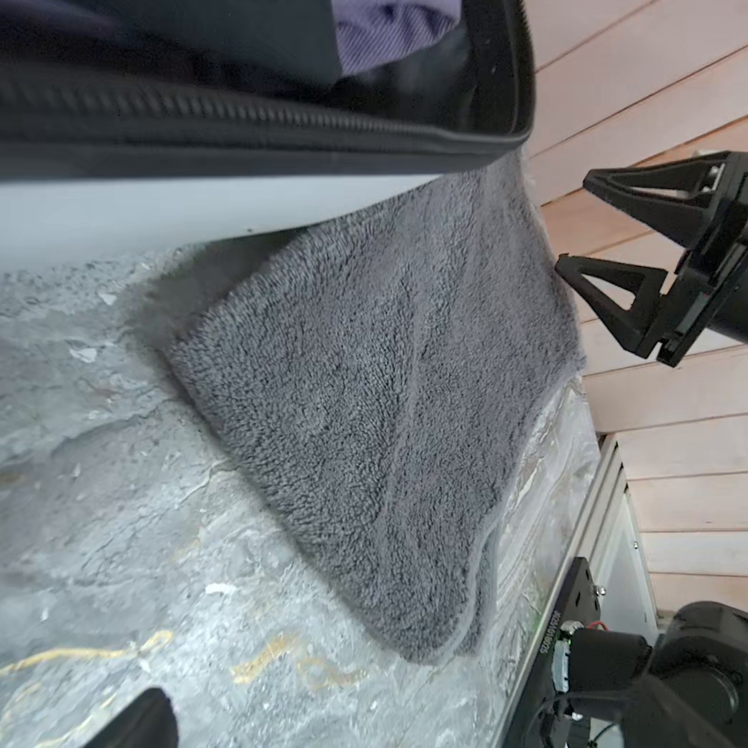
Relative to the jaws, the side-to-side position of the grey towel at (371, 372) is ten millimetres left.
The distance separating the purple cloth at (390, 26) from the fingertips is one hundred ninety-four millimetres.
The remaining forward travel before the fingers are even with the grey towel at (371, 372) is one hundred fifty-one millimetres.
